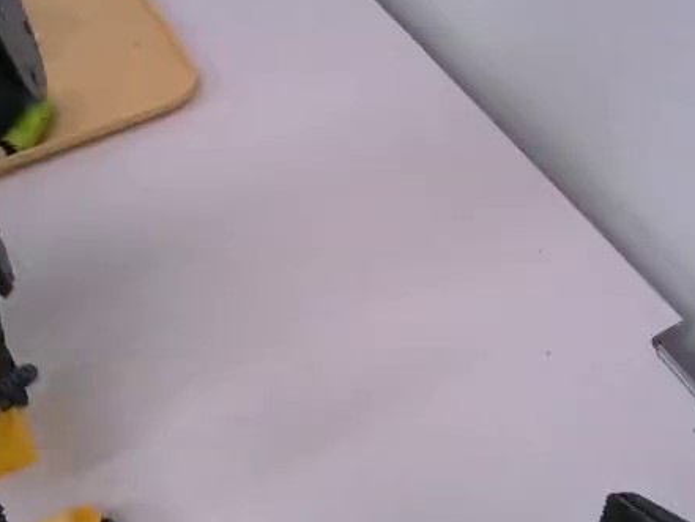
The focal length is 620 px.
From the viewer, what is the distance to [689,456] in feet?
1.14

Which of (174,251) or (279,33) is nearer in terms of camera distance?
(174,251)

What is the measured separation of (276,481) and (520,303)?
0.616 ft

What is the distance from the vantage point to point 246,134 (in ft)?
1.53

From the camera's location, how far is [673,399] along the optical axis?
366mm

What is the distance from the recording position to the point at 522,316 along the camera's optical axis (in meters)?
0.39

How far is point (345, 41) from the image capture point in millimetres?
531

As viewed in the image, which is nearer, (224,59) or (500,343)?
(500,343)

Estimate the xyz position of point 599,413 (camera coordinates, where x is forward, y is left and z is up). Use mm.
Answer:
(358, -144, -88)

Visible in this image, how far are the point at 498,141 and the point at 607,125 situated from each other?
0.254ft

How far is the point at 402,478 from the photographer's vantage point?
0.33 m

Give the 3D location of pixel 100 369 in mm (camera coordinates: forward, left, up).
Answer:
(353, 147, -64)

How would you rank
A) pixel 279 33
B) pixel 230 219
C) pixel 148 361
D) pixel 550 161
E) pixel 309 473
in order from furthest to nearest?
pixel 279 33 → pixel 550 161 → pixel 230 219 → pixel 148 361 → pixel 309 473

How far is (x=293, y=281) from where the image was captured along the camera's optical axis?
396 millimetres

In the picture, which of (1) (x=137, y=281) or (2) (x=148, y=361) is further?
(1) (x=137, y=281)

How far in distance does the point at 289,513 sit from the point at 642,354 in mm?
231

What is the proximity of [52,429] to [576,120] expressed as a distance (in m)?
0.40

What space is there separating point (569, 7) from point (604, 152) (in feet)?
0.32

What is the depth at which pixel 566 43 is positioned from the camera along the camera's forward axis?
0.43 metres

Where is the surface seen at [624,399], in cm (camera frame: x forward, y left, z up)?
(36.4, -16.0, -8.1)

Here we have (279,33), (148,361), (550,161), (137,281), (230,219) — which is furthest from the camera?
(279,33)

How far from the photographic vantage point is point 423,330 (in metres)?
0.38

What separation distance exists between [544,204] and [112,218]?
29.9 centimetres
